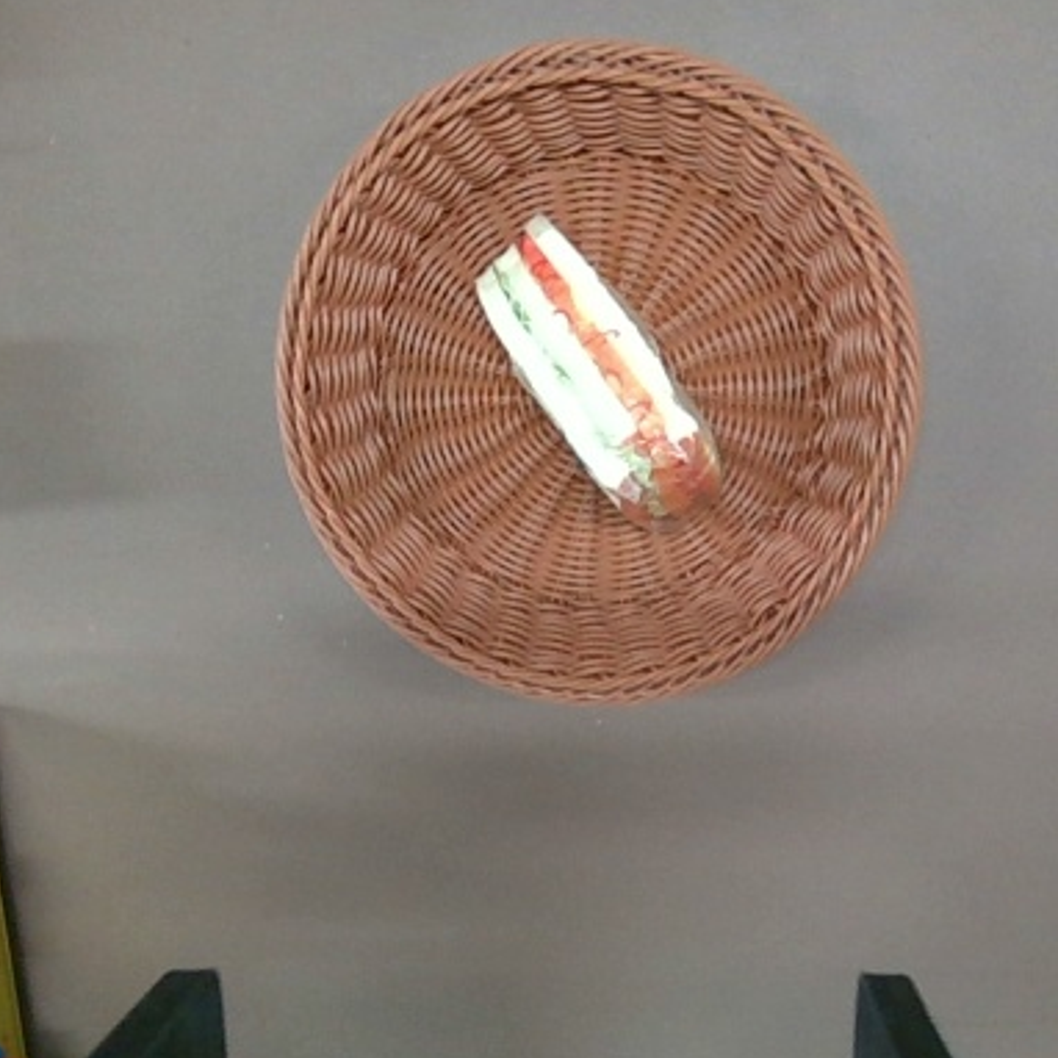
Input: Work out how far the sandwich is from the camera's viewpoint.
Output: 44.6 cm
Input: need width of the round reddish-brown basket at (402, 549)
Output: 29.4 cm
